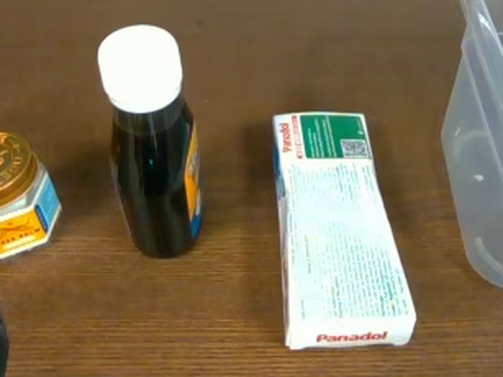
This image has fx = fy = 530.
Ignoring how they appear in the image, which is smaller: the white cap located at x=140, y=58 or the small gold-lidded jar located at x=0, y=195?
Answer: The white cap
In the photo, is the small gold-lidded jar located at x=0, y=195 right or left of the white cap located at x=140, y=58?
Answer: Left
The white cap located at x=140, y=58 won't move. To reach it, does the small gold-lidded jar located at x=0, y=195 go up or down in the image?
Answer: Up
